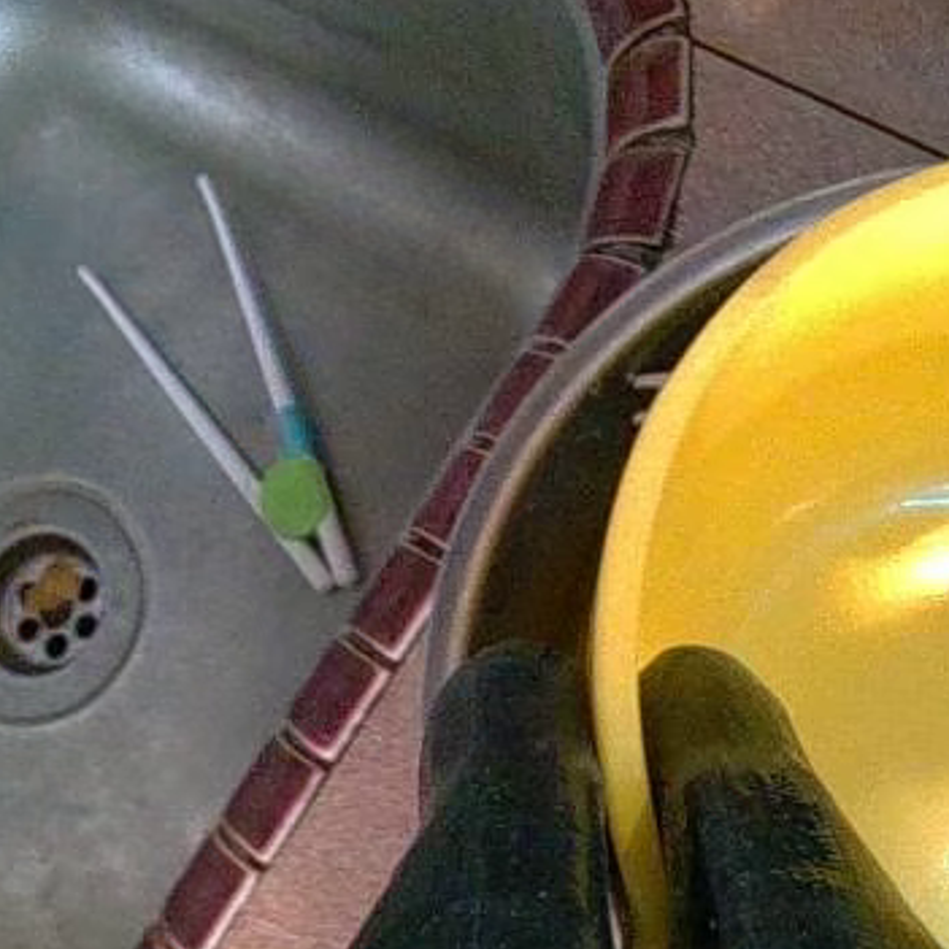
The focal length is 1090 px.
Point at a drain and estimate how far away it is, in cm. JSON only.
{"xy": [39, 604], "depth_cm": 38.2}
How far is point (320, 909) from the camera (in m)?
0.175
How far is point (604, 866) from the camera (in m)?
0.072
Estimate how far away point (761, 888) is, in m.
0.066
